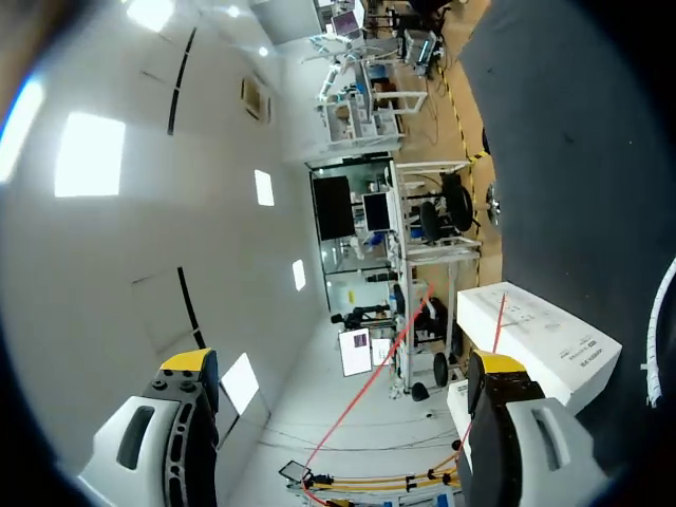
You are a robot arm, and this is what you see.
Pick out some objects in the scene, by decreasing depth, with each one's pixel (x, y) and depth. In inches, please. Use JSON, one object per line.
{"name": "ceiling light panel", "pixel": [298, 269], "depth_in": 189.4}
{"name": "ceiling light panel", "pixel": [263, 182], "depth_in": 136.3}
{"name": "computer monitor", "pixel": [380, 346], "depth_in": 96.8}
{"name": "computer monitor", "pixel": [355, 345], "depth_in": 95.5}
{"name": "large black screen", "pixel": [333, 205], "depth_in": 84.5}
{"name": "ceiling light panel", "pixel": [240, 382], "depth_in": 84.1}
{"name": "computer monitor", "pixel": [375, 205], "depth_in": 80.8}
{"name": "white workbench", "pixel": [412, 254], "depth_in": 74.0}
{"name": "black office chair", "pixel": [419, 392], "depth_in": 63.3}
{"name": "black office chair", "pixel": [457, 218], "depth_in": 55.6}
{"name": "white cardboard box", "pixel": [457, 395], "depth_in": 13.2}

